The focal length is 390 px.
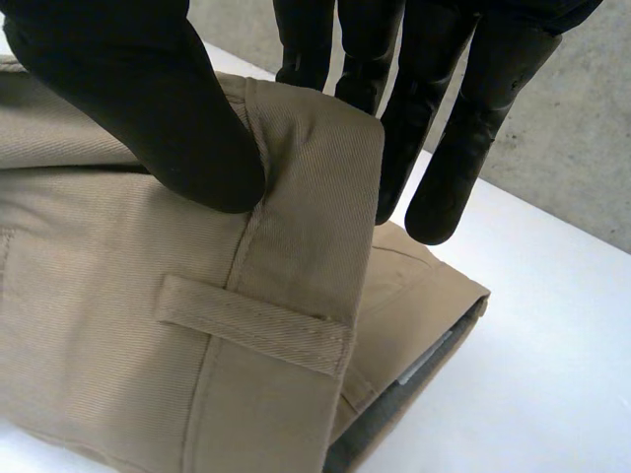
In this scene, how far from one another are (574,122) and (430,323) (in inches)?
18.57

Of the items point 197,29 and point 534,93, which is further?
point 197,29

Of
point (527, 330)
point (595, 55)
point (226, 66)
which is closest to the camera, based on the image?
point (527, 330)

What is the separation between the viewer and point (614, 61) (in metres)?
0.493

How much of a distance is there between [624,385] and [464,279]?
6.47 inches

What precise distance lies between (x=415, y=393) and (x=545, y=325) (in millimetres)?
176

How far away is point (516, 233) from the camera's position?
0.484 m

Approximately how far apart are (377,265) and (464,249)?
17.8cm

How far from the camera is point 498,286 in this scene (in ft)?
1.183

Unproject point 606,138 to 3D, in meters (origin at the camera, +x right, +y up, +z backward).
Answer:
(0.402, 0.129, -0.524)

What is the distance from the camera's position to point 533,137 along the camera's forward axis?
1.861ft

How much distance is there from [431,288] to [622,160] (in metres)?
0.457

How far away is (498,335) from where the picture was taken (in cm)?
29.9

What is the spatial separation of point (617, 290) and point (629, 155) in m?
0.202

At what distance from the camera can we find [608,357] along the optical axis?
1.054ft

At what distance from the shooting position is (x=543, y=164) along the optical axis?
22.55 inches

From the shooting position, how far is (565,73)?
522 millimetres

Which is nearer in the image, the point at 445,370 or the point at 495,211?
the point at 445,370

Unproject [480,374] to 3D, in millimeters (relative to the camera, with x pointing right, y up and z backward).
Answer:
(113, -95, -258)

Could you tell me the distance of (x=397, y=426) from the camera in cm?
21.0

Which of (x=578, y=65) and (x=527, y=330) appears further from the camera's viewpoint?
(x=578, y=65)

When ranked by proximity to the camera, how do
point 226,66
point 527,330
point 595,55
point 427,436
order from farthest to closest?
point 226,66 → point 595,55 → point 527,330 → point 427,436

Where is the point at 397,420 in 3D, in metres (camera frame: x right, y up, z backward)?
(0.047, -0.102, -0.211)
